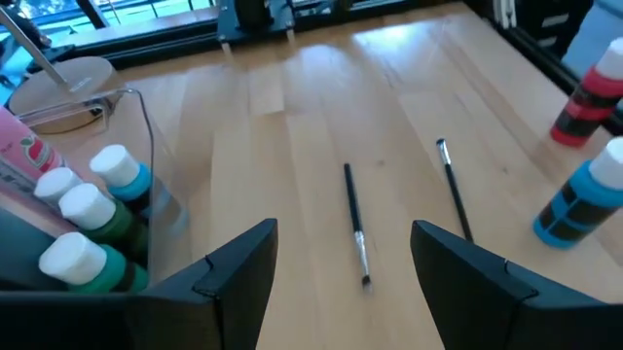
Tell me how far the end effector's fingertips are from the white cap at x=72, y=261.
177mm
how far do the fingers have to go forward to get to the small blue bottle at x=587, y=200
98mm
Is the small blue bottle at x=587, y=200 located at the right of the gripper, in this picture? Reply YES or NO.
YES
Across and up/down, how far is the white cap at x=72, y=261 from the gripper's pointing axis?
left 156mm / down 56mm
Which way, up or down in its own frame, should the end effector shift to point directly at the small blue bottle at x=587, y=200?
down
